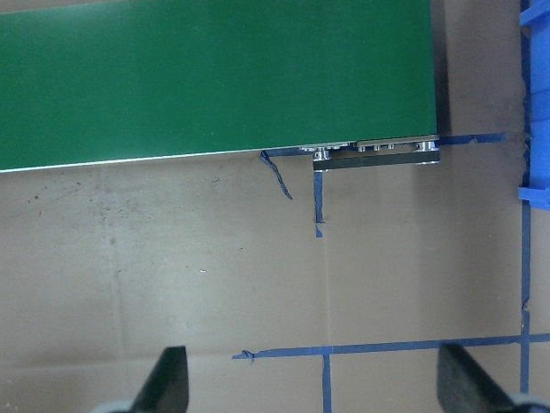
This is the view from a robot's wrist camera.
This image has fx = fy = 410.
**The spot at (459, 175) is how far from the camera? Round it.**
0.47 m

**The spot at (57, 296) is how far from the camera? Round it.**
0.50 m

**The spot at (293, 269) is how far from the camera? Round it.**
0.48 m

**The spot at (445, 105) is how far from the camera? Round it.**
0.46 m

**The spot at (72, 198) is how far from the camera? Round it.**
0.48 m

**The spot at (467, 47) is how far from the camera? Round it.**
0.45 m

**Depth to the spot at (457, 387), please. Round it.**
0.13 m

